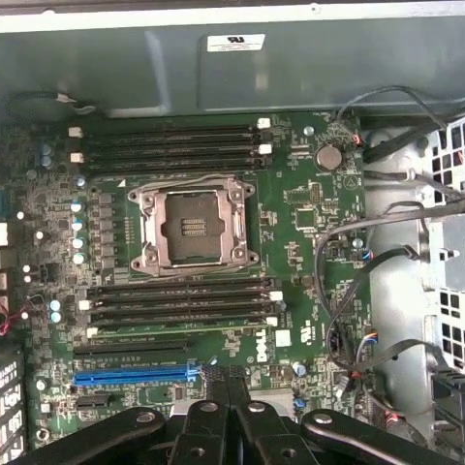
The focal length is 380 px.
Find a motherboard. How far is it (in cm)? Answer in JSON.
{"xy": [164, 232], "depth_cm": 30.7}
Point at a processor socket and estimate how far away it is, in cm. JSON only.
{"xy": [192, 220], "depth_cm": 30.9}
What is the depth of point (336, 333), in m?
0.30
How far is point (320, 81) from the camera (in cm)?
26.1
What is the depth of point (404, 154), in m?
0.33
